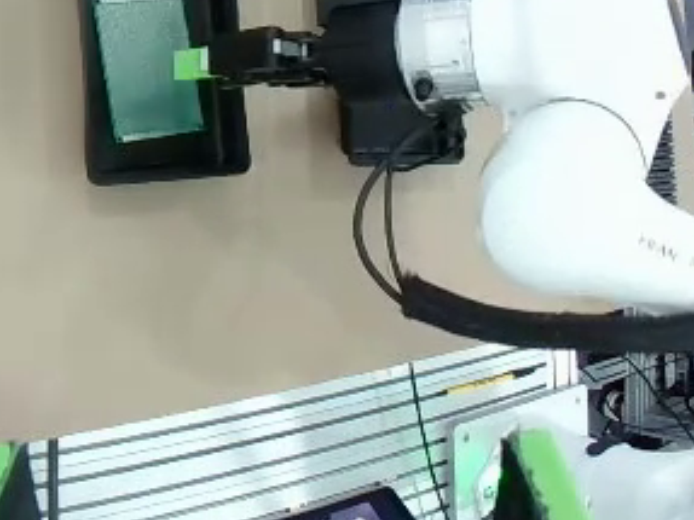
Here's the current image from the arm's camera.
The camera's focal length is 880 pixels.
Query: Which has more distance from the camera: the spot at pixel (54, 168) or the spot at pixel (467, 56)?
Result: spot at pixel (54, 168)
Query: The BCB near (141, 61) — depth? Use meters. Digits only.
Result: 0.682
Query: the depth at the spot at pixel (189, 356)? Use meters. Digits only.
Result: 0.722
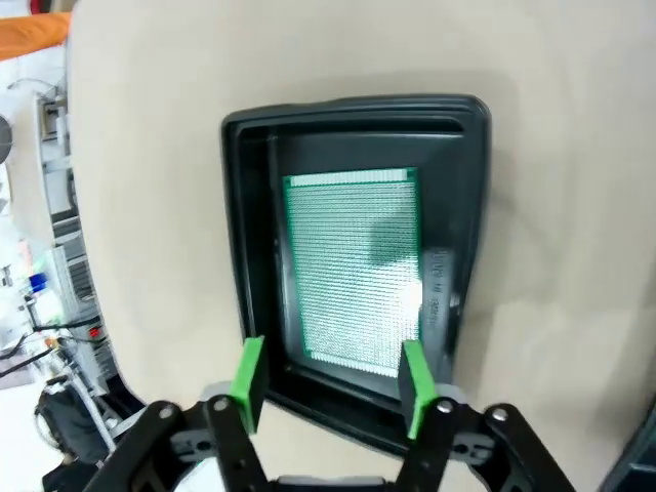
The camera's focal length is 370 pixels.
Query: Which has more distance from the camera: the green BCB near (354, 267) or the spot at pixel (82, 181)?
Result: spot at pixel (82, 181)
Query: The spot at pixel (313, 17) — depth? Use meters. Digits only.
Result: 0.170
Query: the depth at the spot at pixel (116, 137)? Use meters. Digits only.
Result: 0.315
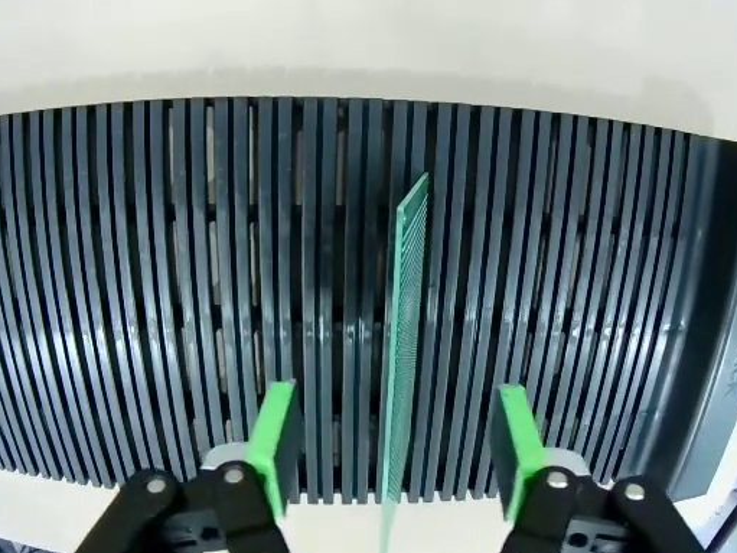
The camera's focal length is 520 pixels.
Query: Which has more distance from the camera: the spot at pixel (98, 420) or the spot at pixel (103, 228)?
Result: spot at pixel (98, 420)
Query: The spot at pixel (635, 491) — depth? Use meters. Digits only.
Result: 0.101
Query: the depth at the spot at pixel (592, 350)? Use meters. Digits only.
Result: 0.209
